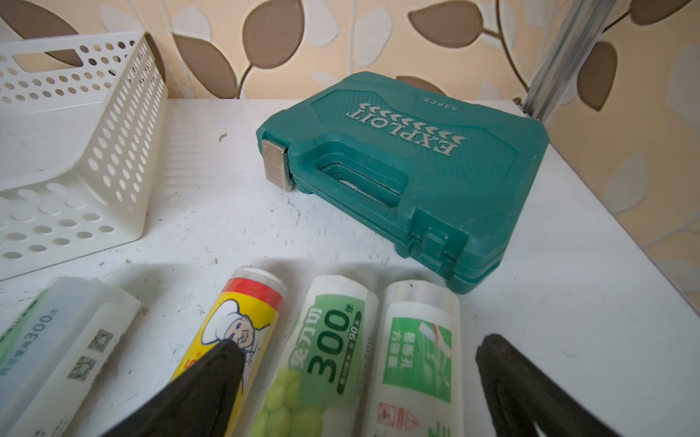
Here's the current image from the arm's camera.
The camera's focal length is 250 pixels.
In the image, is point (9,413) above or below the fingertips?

Point (9,413) appears below the fingertips in the image.

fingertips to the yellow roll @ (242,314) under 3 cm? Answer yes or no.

no

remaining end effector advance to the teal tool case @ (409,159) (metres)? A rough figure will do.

0.15 m from the fingertips.

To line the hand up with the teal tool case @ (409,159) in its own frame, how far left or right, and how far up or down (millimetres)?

It's 48 mm right and 34 mm up in the gripper's frame.

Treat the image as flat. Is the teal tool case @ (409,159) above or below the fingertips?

In the image, the teal tool case @ (409,159) is above the fingertips.

